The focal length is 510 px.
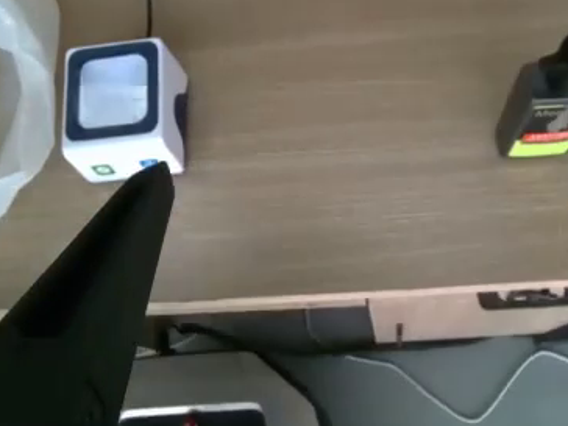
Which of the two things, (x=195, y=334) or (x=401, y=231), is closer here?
(x=401, y=231)

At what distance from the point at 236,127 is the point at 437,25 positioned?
22.8cm

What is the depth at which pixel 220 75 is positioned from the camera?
527mm

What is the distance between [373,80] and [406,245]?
171 mm

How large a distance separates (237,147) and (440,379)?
79.1 cm

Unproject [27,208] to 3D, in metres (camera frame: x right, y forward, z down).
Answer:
(-0.245, 0.512, -0.005)

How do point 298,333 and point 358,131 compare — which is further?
point 298,333

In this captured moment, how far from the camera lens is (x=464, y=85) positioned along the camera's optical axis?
0.475 metres

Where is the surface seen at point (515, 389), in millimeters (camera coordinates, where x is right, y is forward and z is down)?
(480, 1024, 366)

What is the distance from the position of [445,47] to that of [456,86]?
0.047 meters

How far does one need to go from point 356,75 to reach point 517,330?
2.018 feet

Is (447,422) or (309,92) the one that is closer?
(309,92)

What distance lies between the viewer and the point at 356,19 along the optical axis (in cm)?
52.2

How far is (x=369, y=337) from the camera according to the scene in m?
1.098

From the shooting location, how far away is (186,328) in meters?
1.179

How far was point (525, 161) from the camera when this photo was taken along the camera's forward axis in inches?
17.25

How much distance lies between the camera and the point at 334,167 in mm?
469

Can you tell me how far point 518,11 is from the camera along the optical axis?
492 millimetres

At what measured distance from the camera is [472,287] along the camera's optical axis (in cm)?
41.7

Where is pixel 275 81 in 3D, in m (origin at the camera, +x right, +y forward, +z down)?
(-0.008, 0.513, -0.132)

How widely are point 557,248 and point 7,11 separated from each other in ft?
1.781

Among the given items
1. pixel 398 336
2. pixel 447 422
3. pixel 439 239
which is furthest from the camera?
pixel 447 422

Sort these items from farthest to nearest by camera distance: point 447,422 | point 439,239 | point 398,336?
point 447,422 → point 398,336 → point 439,239
